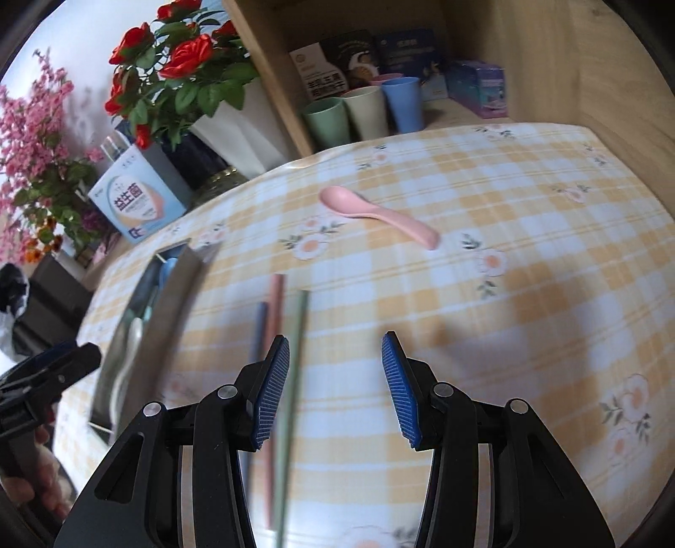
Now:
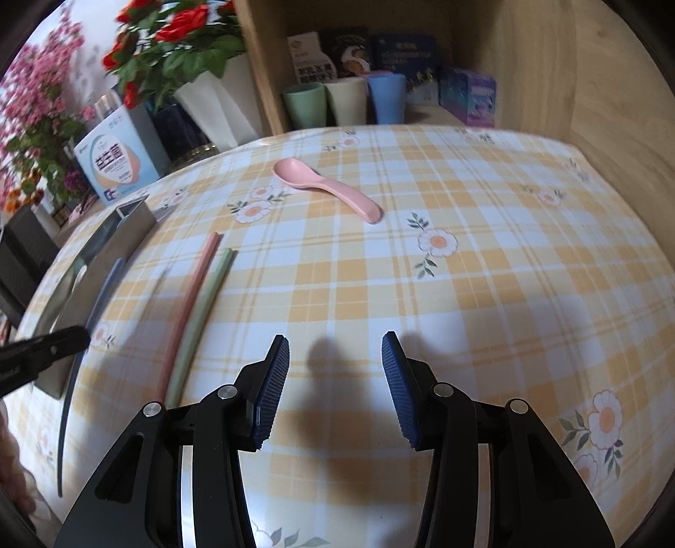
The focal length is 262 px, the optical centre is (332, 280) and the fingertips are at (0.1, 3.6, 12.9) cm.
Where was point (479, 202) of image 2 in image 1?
[518, 213]
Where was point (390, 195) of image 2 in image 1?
[439, 216]
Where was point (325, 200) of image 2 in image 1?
[380, 228]
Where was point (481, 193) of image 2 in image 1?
[518, 202]
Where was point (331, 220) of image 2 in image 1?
[392, 250]
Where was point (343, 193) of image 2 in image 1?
[397, 221]
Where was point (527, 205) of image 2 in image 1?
[559, 208]
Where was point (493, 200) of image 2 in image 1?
[530, 209]
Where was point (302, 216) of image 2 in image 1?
[363, 248]
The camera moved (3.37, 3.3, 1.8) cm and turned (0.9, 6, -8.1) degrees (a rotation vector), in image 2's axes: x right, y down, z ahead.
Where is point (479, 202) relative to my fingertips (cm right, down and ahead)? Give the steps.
In image 1: (518, 213)
Lens distortion: too large to triangulate
Depth ≈ 20.4 cm
Right of the camera ≈ 13.4 cm
Down from the camera ≈ -7.1 cm
From the fingertips = (right, down, depth) - fingertips = (13.4, -7.1, 20.4) - (0.1, 3.6, 12.9) = (13.3, -10.7, 7.5) cm
Between the fingers? no
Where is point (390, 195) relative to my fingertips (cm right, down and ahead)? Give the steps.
In image 1: (439, 216)
Lens distortion: small
Corrected for the turn = (439, 216) rotated by (-0.9, -6, 8.1) degrees = (415, 236)
Parallax in y = 236 - 195 = 41 px
Pixels from centre = 236 - 280 = -44 px
Depth = (focal length · move down - pixels from centre · move ahead) / parallax = (262 · 3.3 - (-44) · 1.8) / 41 = (864.6 - (-79.2)) / 41 = 943.8 / 41 = 23.0 cm
Right of the camera ≈ 5.4 cm
Down from the camera ≈ -7.9 cm
From the fingertips = (right, down, depth) - fingertips = (5.4, -7.9, 23.0) - (0.1, 3.6, 12.9) = (5.3, -11.5, 10.1) cm
Between the fingers? no
